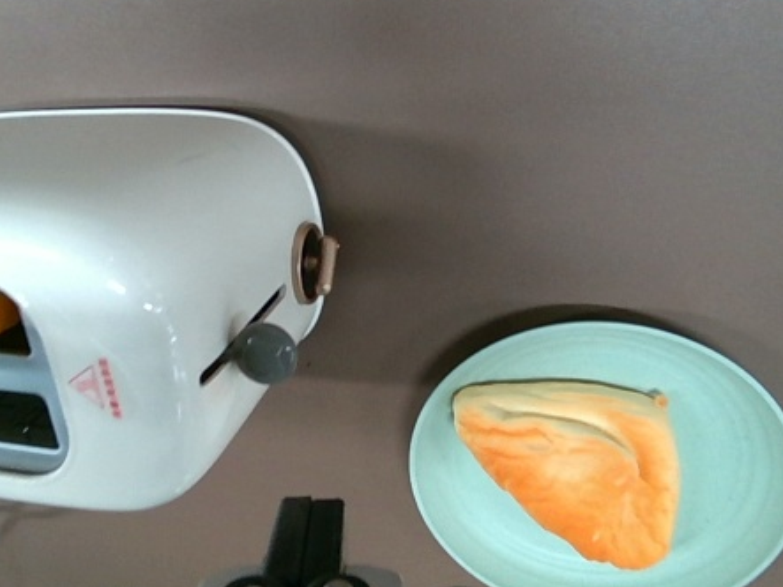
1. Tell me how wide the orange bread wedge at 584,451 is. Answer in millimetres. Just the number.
96
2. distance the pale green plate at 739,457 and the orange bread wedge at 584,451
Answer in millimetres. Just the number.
91
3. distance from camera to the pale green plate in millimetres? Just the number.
353
